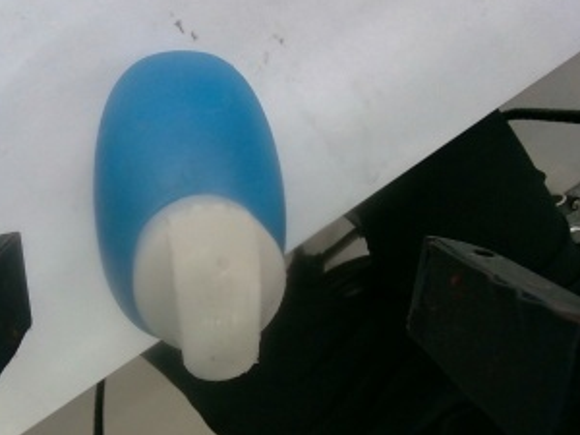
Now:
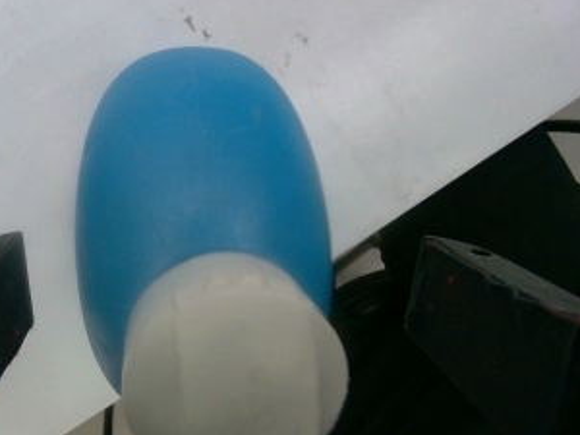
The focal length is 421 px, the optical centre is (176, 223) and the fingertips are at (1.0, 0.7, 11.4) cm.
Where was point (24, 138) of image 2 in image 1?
[33, 129]
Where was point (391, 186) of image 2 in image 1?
[361, 170]
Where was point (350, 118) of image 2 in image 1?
[323, 110]
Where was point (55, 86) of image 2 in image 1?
[60, 82]
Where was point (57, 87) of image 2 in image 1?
[62, 84]
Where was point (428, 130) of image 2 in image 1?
[392, 119]
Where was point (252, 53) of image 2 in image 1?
[234, 53]
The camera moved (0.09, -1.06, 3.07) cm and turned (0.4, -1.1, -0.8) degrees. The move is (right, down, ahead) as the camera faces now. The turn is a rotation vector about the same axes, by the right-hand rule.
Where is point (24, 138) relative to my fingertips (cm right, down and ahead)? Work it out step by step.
Match in image 1: (33, 129)
Lens distortion: small
Corrected for the turn = (33, 129) rotated by (-0.4, 1.1, 0.8) degrees = (43, 131)
Parallax in x = 43 - 24 = 19 px
Pixels from centre = 43 - 176 = -133 px
Depth = (focal length * move right - pixels from centre * move ahead) / parallax = (421 * 0.09 - (-133) * 3.07) / 19 = (37.89 - (-408.31)) / 19 = 446.2 / 19 = 23.5 cm
Right of the camera = (x - centre x) * depth / focal length = (24 - 176) * 23.5 / 421 = -8.5 cm
Down from the camera = (y - centre y) * depth / focal length = (138 - 223) * 23.5 / 421 = -4.7 cm
Offset = (right, down, depth) - fingertips = (-8.5, -4.7, 23.5) - (1.0, 0.7, 11.4) = (-9.5, -5.4, 12.1) cm
Is that point where the fingertips would close? no
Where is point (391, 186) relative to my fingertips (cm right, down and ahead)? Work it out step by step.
Match in image 1: (361, 170)
Lens distortion: small
Corrected for the turn = (361, 170) rotated by (-0.4, 1.1, 0.8) degrees = (371, 175)
Parallax in x = 371 - 391 = -20 px
Pixels from centre = 371 - 176 = 195 px
Depth = (focal length * move right - pixels from centre * move ahead) / parallax = (421 * 0.09 - 195 * 3.07) / (-20) = (37.89 - 598.65) / (-20) = -560.76 / (-20) = 28.0 cm
Right of the camera ≈ 14.4 cm
Down from the camera ≈ -2.5 cm
Offset = (right, down, depth) - fingertips = (14.4, -2.5, 28.0) - (1.0, 0.7, 11.4) = (13.4, -3.2, 16.6) cm
Is that point where the fingertips would close? no
